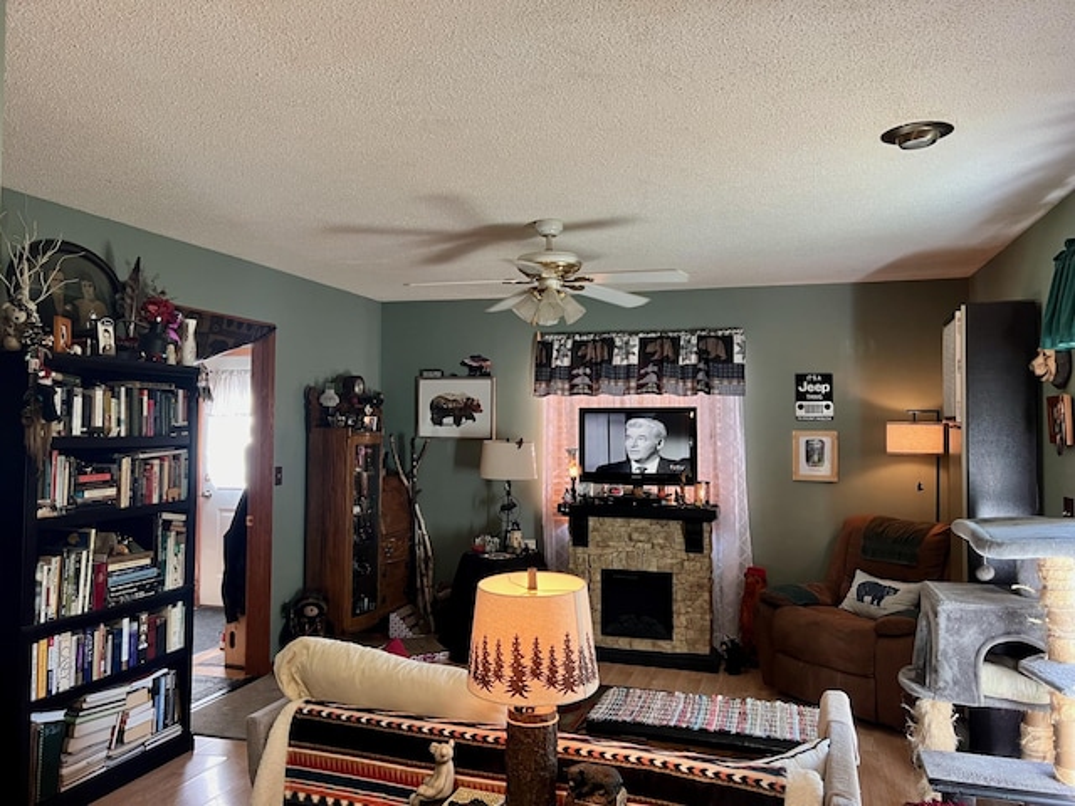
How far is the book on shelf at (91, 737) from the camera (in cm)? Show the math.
Endpoints: (64, 747), (112, 728)
True size ≈ 22.3 cm
Size in the image = √((112 - 64)² + (747 - 728)²) = 52 px
Focal length ≈ 780 px
Distance from the camera = focal length · true size / size in the image = 780 · 22.3 / 52 = 334.5 cm
